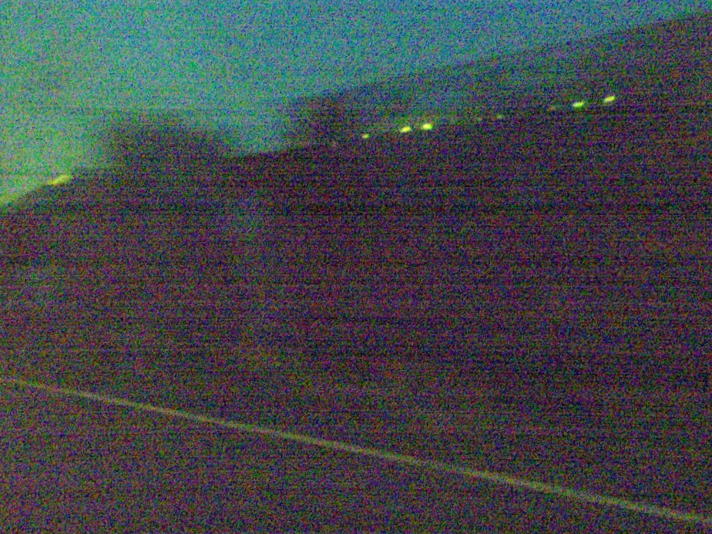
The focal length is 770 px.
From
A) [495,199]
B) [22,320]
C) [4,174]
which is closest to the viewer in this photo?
[495,199]

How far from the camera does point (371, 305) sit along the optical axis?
7.49 metres

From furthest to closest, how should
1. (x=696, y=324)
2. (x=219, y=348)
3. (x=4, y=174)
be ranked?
(x=4, y=174) → (x=219, y=348) → (x=696, y=324)

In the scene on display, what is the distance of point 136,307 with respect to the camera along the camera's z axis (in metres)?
9.72

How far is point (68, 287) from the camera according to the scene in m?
10.6

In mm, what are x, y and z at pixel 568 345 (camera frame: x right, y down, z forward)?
(1566, 562, 5876)

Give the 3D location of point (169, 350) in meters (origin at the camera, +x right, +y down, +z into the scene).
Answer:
(-2.29, 0.99, 9.31)

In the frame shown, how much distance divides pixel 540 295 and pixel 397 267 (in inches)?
55.3

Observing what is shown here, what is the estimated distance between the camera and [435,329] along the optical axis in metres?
6.60

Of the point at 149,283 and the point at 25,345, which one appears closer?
the point at 149,283

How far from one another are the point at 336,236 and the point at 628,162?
293 centimetres

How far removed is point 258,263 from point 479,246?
2.62 m

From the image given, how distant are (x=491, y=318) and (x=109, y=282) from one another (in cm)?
554

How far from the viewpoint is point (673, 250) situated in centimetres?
592

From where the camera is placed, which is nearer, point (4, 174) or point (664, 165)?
point (664, 165)

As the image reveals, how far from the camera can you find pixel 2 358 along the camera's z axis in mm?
10607

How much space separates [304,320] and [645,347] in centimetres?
318

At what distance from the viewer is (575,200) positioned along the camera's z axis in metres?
6.27

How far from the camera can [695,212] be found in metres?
5.76

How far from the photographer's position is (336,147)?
25.6ft

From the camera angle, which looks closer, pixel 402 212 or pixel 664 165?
pixel 664 165

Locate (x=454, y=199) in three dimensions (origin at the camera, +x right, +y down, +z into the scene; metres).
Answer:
(0.87, -0.60, 6.95)

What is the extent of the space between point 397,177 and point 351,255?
884 millimetres
